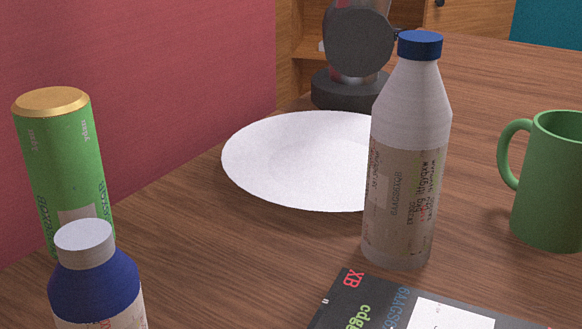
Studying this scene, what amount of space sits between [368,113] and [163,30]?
1.591ft

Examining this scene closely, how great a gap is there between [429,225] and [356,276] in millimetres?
74

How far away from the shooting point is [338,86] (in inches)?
27.11

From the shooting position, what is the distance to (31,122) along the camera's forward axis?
0.37 meters

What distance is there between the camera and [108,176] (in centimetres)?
97.2

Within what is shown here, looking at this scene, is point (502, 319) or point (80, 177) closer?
point (502, 319)

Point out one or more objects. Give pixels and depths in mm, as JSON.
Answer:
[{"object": "plate", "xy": [303, 160], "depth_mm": 581}, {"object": "bottle", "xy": [406, 156], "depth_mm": 379}, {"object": "can", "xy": [62, 157], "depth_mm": 385}]

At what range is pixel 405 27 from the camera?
203.6 cm

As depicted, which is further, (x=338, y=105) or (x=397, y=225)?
(x=338, y=105)

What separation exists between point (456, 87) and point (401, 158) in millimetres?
450

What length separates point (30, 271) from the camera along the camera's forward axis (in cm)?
42.6

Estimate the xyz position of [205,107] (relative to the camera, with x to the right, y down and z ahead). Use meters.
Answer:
(-0.182, -0.121, 1.150)

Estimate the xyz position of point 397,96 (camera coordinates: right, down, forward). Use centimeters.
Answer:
(7.3, -4.6, 37.1)

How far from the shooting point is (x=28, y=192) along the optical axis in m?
0.84

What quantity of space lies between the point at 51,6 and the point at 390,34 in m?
0.50

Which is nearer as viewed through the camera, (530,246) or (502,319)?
(502,319)

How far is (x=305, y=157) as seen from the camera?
58.6 cm

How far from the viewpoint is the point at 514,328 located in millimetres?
345
